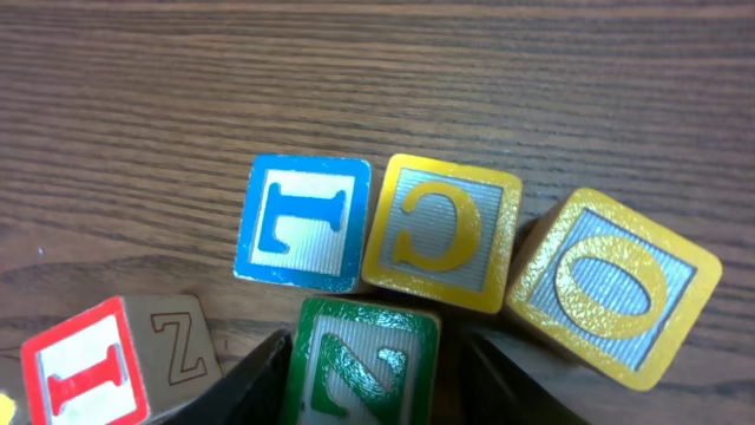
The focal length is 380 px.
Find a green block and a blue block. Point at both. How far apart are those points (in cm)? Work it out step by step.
Green block: at (366, 347), depth ≈ 8.2 cm
Blue block: at (308, 193), depth ≈ 8.8 cm
Gap across the image ≈ 3.6 cm
Depth gap = 8.8 − 8.2 = 0.6 cm
Distance = √(gap across the image² + depth gap²) = √(3.6² + 0.6²) = 3.6 cm
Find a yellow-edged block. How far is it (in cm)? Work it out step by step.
Position in the image: (441, 235)
Edges: (375, 215), (511, 245)
Size in pixels = √((511 − 375)² + (245 − 215)²) = 139 px
Actual size ≈ 2.9 cm
Distance from the camera = focal length × actual size / size in pixels = 380 × 2.9 / 139 = 7.9 cm
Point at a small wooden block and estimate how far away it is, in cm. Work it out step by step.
Position in the image: (615, 281)
Edges: (568, 350), (647, 218)
Size in pixels = √((647 − 568)² + (350 − 218)²) = 154 px
Actual size ≈ 3.0 cm
Distance from the camera = focal length × actual size / size in pixels = 380 × 3.0 / 154 = 7.4 cm
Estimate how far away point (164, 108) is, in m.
0.14
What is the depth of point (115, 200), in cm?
13.4
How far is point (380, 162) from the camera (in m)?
0.12
